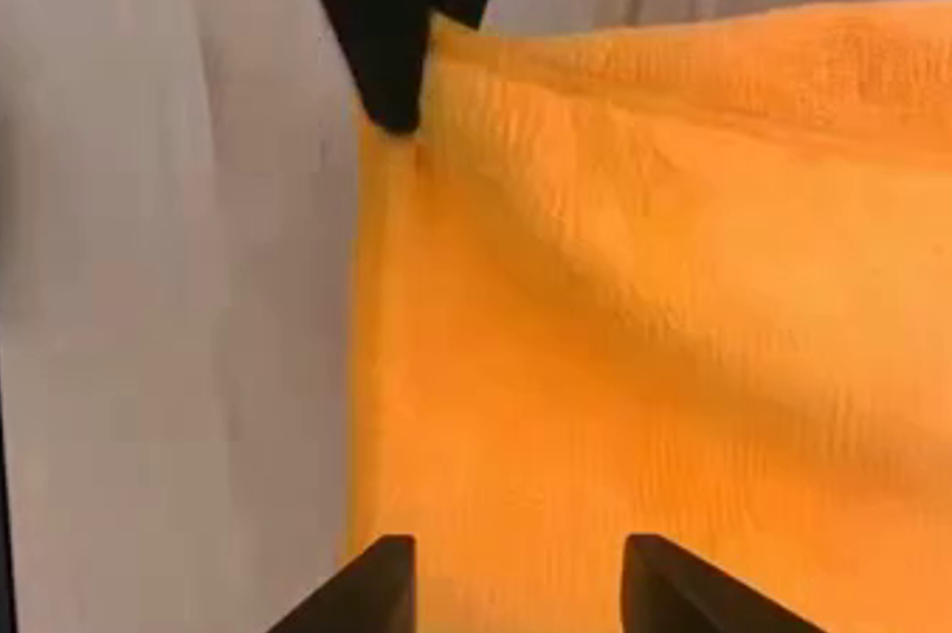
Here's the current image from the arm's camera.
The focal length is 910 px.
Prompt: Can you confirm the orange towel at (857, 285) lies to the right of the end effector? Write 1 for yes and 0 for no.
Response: 1

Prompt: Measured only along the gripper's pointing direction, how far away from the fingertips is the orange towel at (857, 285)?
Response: 74 mm

